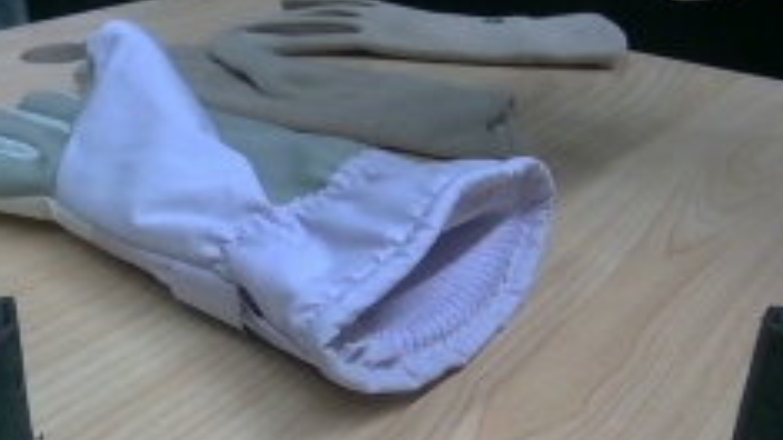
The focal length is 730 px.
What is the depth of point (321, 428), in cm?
18.7
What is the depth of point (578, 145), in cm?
34.0
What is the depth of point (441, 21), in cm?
47.2
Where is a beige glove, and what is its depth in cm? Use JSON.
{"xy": [324, 25], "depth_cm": 46.3}
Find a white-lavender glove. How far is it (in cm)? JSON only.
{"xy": [358, 251], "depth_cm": 19.1}
